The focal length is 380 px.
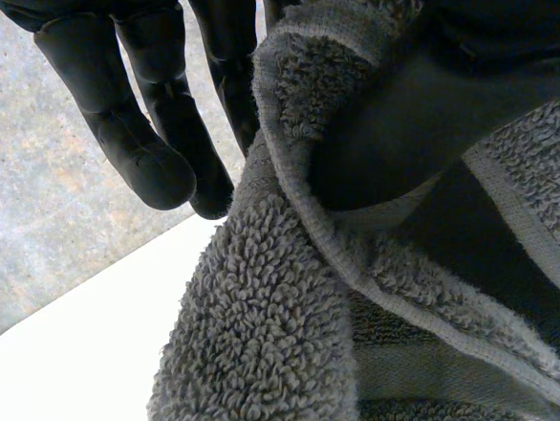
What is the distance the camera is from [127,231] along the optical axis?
624 mm

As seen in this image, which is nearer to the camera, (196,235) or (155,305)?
(155,305)

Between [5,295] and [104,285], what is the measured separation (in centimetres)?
17.4

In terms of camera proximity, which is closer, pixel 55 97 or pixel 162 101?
pixel 162 101

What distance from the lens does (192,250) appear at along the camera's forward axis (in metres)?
0.518

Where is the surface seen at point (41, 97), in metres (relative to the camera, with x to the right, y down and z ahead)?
(-0.348, -0.165, 0.544)

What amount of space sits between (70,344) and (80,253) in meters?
0.201

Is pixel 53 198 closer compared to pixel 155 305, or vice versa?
pixel 155 305

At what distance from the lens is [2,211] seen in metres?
0.556

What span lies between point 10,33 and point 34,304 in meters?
0.406

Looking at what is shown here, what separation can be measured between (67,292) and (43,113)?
0.936 feet

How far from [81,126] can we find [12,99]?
0.093 metres

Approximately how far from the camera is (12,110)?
21.06 inches

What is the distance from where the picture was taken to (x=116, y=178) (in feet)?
1.968

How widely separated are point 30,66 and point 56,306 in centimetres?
35.9

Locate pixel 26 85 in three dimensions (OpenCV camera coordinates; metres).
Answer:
(-0.364, -0.179, 0.534)

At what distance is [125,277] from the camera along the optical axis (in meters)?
0.543

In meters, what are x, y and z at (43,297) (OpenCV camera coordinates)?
(-0.386, 0.141, 0.600)

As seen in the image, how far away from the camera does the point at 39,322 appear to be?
55.3cm

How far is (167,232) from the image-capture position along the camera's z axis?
63.3 centimetres

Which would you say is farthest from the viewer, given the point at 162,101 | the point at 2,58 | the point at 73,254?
the point at 73,254

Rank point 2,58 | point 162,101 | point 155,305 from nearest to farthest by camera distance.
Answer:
point 162,101 → point 155,305 → point 2,58

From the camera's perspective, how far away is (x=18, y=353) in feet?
1.616
